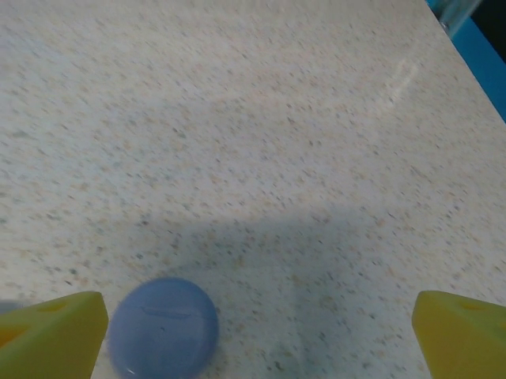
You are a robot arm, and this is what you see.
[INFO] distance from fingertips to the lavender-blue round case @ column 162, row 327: 6.3 cm
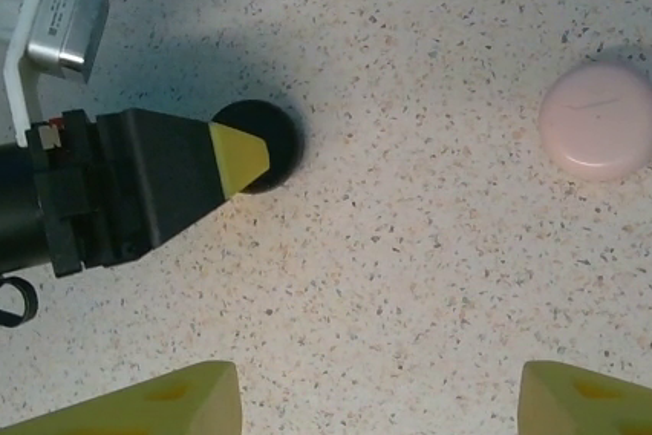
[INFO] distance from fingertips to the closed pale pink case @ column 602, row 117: 18.0 cm
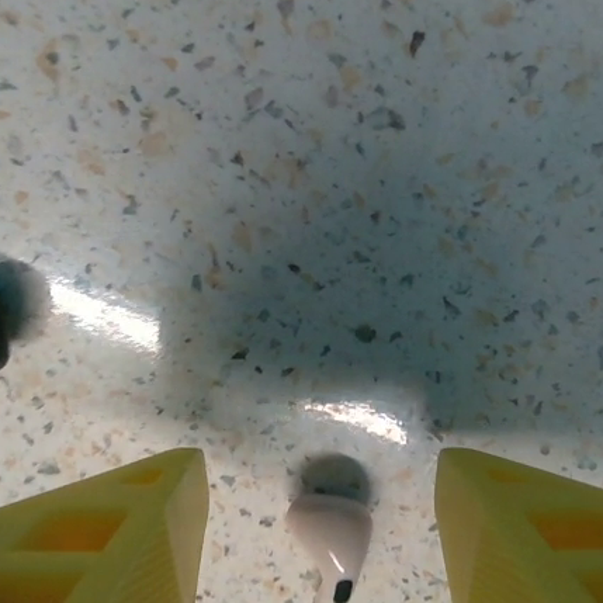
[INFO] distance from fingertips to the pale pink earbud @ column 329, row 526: 1.6 cm
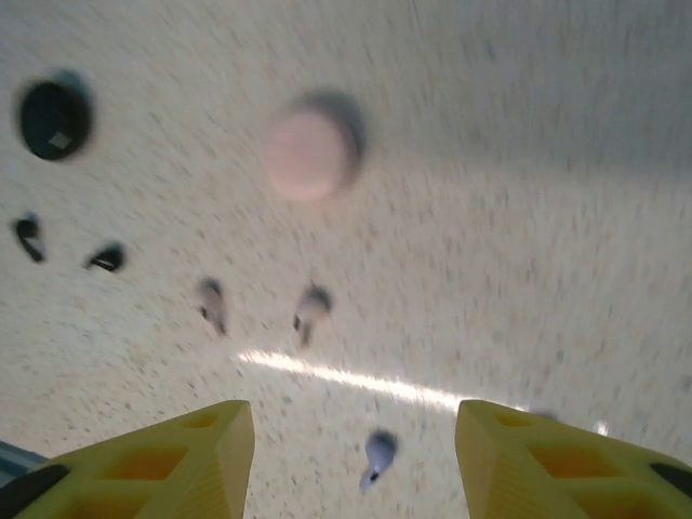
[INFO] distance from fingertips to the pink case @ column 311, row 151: 14.1 cm
